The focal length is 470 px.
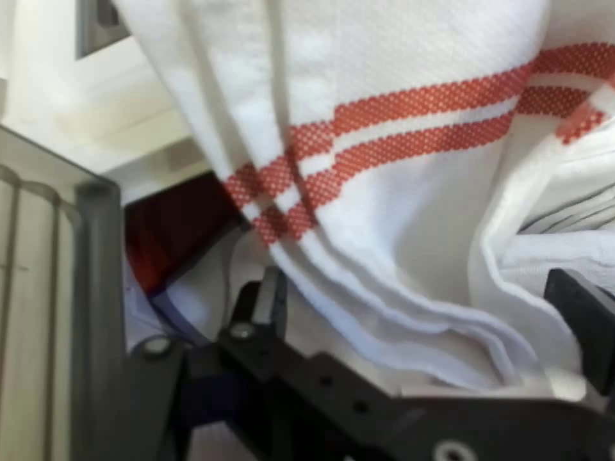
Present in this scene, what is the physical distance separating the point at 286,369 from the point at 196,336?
0.124m

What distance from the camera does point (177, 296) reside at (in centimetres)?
21.2

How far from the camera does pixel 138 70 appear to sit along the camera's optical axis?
0.170 metres

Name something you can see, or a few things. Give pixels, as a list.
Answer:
- towel (414, 121)

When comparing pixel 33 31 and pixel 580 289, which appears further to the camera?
pixel 33 31

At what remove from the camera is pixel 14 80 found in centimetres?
19.4

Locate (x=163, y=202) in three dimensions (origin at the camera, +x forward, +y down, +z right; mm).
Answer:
(221, -13, -67)

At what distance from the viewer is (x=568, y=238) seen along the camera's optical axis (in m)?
0.217

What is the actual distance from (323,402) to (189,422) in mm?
42

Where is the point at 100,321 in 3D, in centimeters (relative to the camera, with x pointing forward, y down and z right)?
(13.1, 2.5, -5.7)

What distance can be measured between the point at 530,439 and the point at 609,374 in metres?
0.059

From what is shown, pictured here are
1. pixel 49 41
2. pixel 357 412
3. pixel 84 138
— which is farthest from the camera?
pixel 49 41

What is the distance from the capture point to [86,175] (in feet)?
0.480

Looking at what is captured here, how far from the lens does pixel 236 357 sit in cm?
10.6

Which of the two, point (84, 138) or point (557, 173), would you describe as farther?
point (557, 173)

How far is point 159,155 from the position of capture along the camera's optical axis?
0.150 meters

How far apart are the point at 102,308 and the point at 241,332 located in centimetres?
4.5

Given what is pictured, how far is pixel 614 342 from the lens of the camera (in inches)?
4.85
